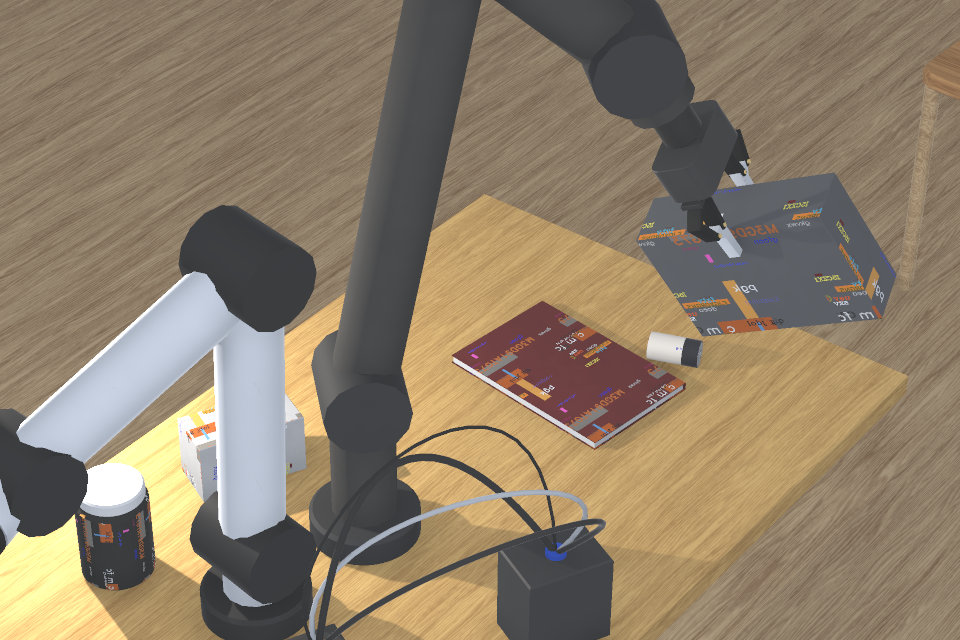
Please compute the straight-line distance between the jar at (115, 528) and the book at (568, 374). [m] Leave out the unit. 0.60
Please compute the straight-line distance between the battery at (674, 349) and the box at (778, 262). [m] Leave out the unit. 0.41
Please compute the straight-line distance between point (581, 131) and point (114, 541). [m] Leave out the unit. 2.50
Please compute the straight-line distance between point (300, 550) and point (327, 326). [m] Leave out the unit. 0.52
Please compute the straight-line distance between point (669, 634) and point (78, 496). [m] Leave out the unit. 1.56
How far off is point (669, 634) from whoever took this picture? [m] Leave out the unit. 3.58
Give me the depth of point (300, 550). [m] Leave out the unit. 2.35
